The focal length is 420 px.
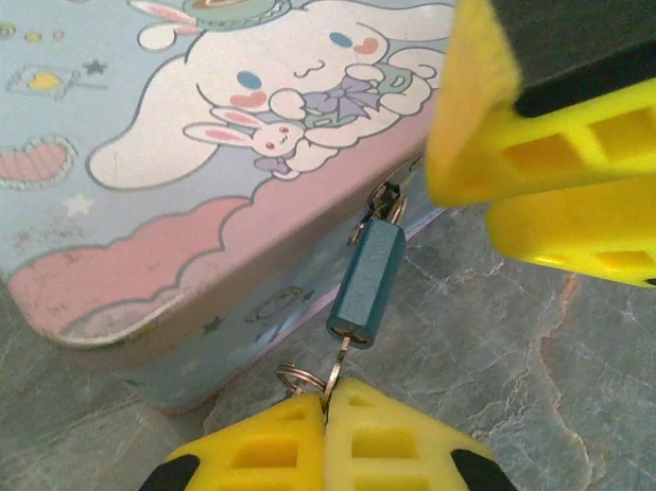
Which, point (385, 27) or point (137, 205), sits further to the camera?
point (385, 27)

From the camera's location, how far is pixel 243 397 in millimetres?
140

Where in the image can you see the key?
[341,353]

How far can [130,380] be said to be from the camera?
0.093 m

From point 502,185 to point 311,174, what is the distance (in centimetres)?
4.3

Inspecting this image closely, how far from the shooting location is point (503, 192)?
7.9cm

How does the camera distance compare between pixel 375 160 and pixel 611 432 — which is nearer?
pixel 375 160

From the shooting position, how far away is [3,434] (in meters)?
0.127

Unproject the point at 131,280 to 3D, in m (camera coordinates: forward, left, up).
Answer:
(0.079, 0.038, -0.007)

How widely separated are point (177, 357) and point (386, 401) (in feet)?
0.160

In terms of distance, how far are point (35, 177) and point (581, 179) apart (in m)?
0.107

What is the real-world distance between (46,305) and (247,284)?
0.126ft

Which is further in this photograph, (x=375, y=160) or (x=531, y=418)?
(x=531, y=418)

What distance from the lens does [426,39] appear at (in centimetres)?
13.3

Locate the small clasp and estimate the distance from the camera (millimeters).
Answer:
(392, 198), 113 millimeters

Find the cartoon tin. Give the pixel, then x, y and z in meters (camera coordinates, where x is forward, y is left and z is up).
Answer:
(145, 208), at (0.088, 0.039, 0.008)

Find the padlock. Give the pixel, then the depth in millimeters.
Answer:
(366,283), 90 millimeters

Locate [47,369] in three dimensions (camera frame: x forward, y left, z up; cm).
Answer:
(13.8, 9.5, -4.2)

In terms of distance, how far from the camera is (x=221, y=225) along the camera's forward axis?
0.293ft

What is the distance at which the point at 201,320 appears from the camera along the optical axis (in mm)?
89

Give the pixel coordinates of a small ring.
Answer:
(293, 374)

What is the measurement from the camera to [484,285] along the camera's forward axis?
17.4 centimetres
